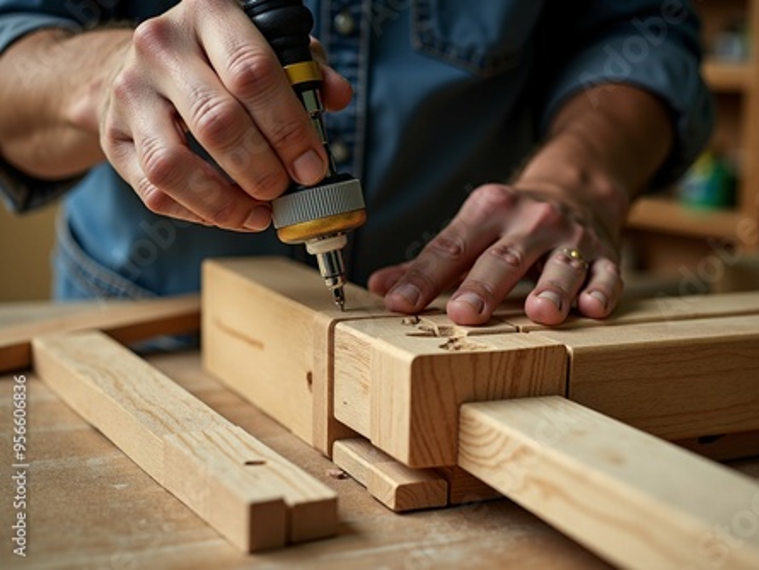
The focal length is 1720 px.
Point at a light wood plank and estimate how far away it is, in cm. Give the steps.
Position in the image: (185, 442)
Endpoints: (34, 340), (328, 535)
Size in pixels = sqrt((328 - 34)^2 + (535 - 340)^2) = 353 px
True size ≈ 24.0 cm
Distance = focal length * true size / size in pixels = 1720 * 24.0 / 353 = 116.9 cm
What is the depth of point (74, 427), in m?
1.30
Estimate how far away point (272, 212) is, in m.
1.24
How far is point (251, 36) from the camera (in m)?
1.19
